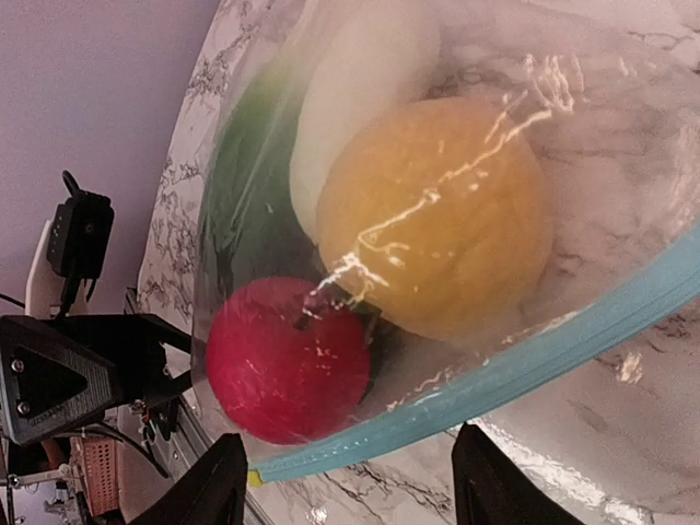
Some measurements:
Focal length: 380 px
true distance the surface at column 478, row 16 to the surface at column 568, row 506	22.7 cm
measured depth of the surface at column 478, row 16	15.9 cm
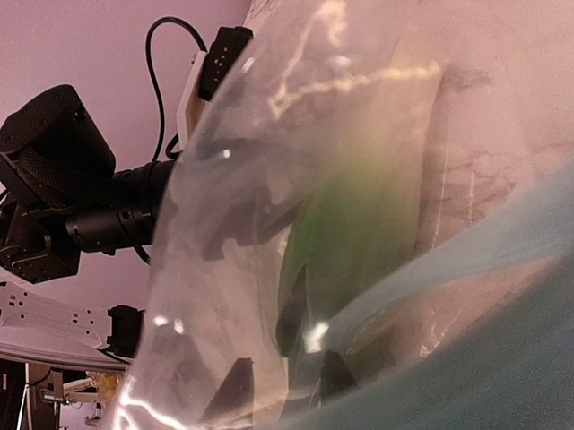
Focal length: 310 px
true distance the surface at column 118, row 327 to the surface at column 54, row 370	54.2 cm
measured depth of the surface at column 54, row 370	66.5 cm
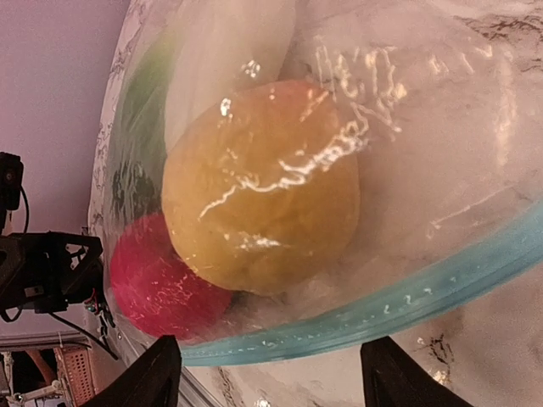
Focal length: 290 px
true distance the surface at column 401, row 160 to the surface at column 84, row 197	65.6 cm
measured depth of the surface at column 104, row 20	52.4 cm
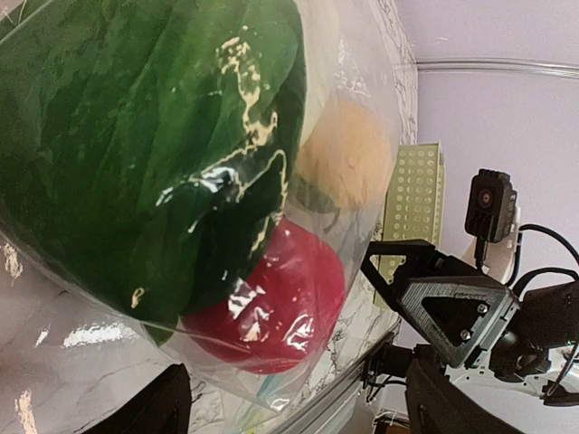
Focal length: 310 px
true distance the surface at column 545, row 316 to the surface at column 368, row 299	27.7 cm
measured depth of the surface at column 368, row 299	44.6 cm
